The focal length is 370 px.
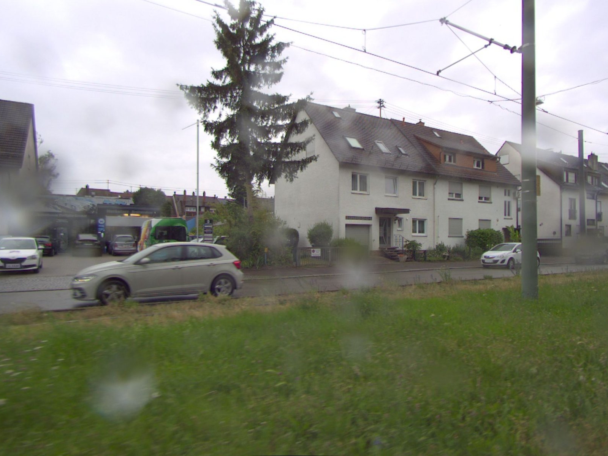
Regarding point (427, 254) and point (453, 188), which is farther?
point (453, 188)

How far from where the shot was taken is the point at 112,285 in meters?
8.27

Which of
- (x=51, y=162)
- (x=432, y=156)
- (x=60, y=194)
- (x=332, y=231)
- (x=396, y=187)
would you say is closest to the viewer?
(x=332, y=231)

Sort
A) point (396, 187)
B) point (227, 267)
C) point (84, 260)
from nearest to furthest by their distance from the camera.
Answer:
point (227, 267), point (84, 260), point (396, 187)

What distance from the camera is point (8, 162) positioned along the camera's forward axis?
29.3 metres

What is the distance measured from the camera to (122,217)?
32.4 metres

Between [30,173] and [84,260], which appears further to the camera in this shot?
[30,173]

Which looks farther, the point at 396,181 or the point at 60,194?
the point at 60,194

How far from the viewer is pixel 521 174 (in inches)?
303

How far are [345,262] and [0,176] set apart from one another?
93.2 ft

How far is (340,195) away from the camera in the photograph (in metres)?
25.3

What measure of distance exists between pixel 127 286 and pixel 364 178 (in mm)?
20500

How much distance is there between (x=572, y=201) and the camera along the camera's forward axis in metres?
41.3

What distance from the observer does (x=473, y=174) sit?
31.6 metres

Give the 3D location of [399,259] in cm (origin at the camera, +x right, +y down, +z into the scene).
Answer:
(614, 193, 2422)

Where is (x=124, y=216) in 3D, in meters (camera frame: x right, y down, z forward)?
(-15.73, -0.95, 32.52)

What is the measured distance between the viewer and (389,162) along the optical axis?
2712 centimetres

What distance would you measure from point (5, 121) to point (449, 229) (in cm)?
3930

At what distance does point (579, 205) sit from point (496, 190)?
14.7 metres

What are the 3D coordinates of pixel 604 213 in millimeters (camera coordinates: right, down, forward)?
(35623, -1649, 45040)

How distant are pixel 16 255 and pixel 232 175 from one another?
10716 mm

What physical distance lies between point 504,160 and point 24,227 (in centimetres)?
4853

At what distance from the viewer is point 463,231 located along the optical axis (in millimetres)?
31552
